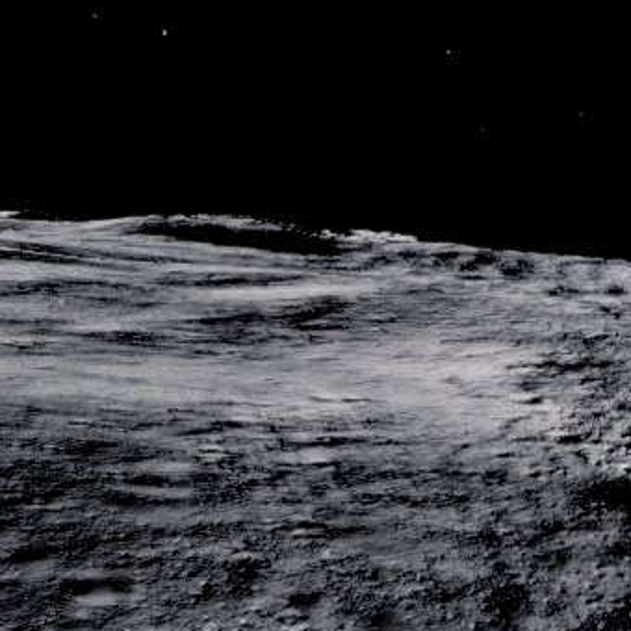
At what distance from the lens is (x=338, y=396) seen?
2237 cm

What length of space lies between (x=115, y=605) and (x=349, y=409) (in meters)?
12.3

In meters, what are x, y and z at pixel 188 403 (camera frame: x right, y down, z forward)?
(-3.71, 2.53, 18.92)

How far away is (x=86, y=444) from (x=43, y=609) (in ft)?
20.0

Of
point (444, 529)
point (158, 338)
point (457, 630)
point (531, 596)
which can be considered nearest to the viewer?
point (457, 630)

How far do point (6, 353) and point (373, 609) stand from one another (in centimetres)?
1693

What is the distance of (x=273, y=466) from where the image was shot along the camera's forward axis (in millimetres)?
14678

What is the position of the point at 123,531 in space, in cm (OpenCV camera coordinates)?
(-313, 352, 1094)

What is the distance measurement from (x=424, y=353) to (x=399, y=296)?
22.5m

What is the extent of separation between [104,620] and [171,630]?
864mm

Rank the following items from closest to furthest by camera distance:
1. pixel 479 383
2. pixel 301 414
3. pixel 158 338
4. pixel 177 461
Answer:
pixel 177 461 < pixel 301 414 < pixel 479 383 < pixel 158 338

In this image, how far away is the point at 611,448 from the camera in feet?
62.3

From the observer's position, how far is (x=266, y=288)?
5885cm

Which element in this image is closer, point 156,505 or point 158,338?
point 156,505

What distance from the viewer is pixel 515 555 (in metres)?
11.9

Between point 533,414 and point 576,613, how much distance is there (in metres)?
12.7

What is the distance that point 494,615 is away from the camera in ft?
32.7

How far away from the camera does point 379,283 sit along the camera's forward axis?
69.3 metres

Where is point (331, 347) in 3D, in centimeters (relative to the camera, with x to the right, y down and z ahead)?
(102, 165, 3336)

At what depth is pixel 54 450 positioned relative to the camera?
1393 cm

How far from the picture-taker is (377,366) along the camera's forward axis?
29274 mm

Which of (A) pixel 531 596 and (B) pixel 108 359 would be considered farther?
(B) pixel 108 359

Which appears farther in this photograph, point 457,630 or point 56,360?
point 56,360
